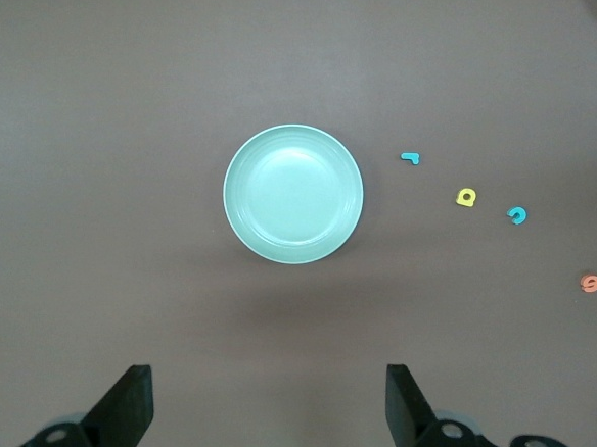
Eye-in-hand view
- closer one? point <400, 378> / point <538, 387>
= point <400, 378>
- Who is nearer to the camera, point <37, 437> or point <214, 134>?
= point <37, 437>
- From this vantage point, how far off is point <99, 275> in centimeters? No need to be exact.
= 61
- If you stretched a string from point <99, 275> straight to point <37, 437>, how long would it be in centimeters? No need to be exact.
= 57
